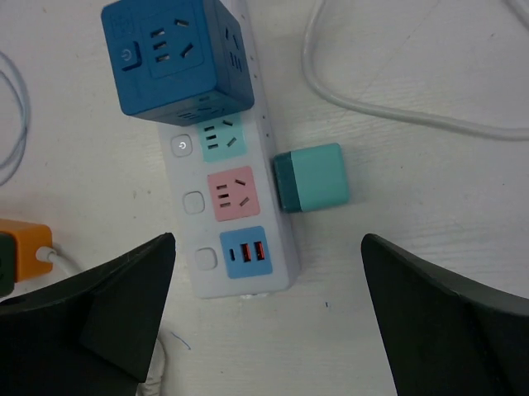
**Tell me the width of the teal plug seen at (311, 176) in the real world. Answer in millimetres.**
45 mm

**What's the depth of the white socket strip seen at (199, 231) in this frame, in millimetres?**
The white socket strip seen at (199, 231) sits about 234 mm away.

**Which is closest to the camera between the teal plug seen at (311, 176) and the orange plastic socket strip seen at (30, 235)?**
Pretty sure it's the teal plug.

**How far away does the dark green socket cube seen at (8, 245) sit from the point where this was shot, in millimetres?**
About 272 mm from the camera.

